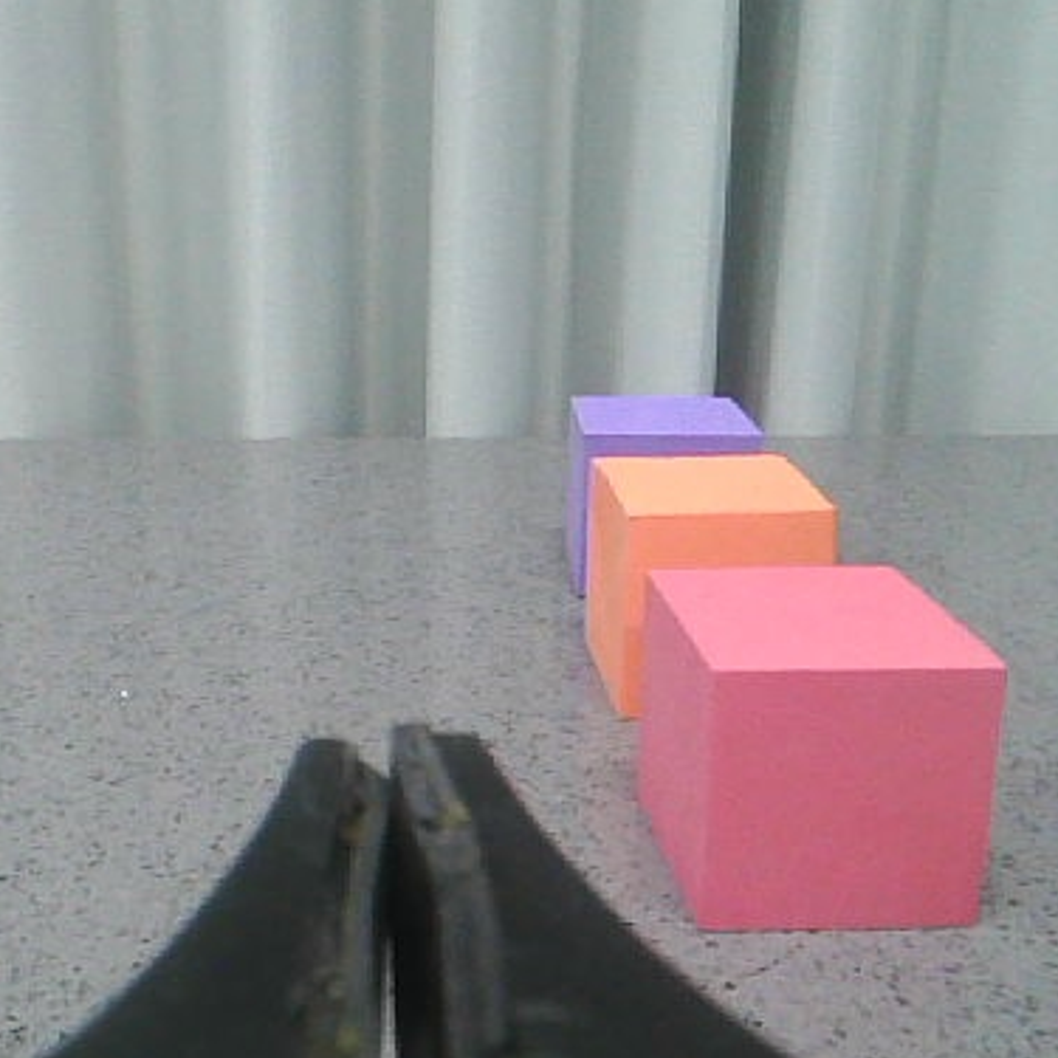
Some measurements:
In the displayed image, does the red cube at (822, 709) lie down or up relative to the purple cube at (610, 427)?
down
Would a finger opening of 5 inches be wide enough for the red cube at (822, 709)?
yes
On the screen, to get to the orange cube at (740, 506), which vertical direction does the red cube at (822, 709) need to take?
up
